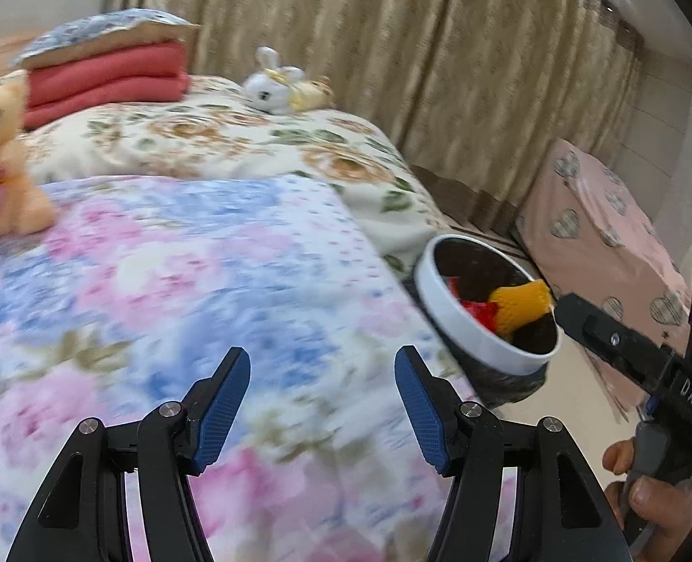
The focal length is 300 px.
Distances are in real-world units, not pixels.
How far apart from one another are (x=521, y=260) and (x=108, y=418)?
2.008 meters

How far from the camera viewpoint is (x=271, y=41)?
1.103m

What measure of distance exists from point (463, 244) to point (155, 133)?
0.581m

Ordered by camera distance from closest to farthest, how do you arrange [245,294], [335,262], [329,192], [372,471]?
[372,471], [245,294], [335,262], [329,192]

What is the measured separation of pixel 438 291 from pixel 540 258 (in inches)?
66.71

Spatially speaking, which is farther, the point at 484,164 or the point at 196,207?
the point at 484,164

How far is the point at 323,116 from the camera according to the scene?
0.746m

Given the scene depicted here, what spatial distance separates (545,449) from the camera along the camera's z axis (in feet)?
0.185

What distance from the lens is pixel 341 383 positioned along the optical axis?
209 millimetres

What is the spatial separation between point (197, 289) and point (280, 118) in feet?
1.944

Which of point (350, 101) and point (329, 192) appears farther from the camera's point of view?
point (350, 101)

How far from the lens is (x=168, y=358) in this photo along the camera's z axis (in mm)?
182

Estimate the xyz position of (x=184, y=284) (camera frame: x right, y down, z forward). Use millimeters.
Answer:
(-143, 4, 239)

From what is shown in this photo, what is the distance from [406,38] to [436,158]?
0.715 meters

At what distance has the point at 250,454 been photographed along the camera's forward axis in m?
0.150

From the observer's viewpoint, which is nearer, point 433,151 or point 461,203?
point 433,151

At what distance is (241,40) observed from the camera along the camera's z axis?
107.0 centimetres

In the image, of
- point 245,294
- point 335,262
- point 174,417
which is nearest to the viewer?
point 174,417

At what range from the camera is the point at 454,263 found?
391 mm

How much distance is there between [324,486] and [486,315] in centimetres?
27.7

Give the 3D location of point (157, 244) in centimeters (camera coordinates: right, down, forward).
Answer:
(-19.5, -3.7, 26.6)

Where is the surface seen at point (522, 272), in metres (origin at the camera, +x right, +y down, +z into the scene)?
(0.253, -0.011, 0.374)

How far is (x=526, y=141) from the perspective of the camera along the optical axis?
1.423 meters
